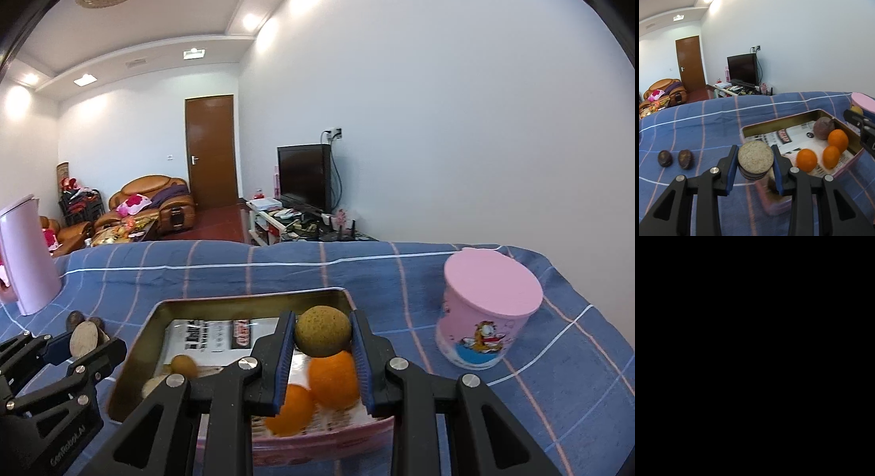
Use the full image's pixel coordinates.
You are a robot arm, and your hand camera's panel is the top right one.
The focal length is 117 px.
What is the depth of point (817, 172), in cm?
15.7
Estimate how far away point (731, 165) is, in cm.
8.5
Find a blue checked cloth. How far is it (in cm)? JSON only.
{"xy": [691, 122], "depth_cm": 26.5}
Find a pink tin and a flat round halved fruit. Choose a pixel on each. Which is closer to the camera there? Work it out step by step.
Pink tin: pixel (795, 120), depth ≈ 24.7 cm
Flat round halved fruit: pixel (756, 158), depth ≈ 9.6 cm
Compare the depths: 9.6 < 24.7
Answer: flat round halved fruit
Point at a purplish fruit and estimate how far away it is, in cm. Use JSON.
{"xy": [823, 127], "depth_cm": 20.3}
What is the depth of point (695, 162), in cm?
19.6
